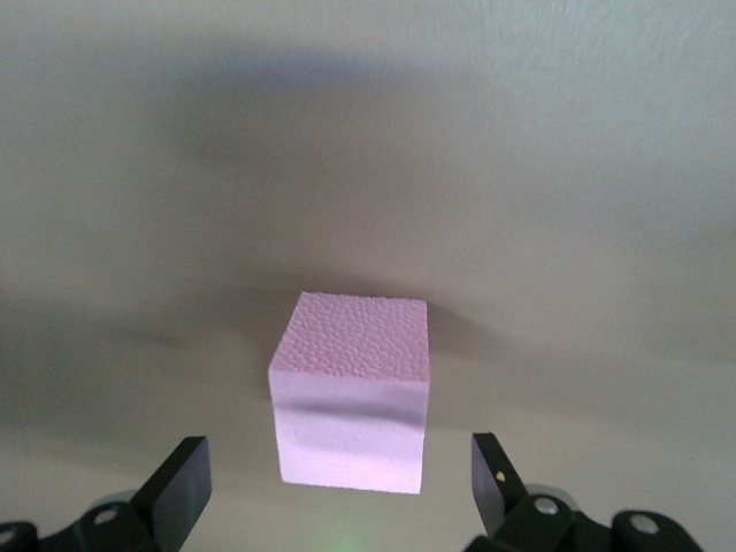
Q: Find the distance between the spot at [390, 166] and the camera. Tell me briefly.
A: The spot at [390, 166] lies at roughly 177 millimeters from the camera.
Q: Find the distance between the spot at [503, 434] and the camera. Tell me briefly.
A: The spot at [503, 434] lies at roughly 239 millimeters from the camera.
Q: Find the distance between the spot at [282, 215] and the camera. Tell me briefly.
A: The spot at [282, 215] lies at roughly 191 millimeters from the camera.
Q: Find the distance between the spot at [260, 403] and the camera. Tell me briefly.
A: The spot at [260, 403] lies at roughly 243 millimeters from the camera.
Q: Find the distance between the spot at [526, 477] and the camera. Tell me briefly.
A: The spot at [526, 477] lies at roughly 252 millimeters from the camera.
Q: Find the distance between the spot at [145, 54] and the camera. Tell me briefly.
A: The spot at [145, 54] lies at roughly 165 millimeters from the camera.
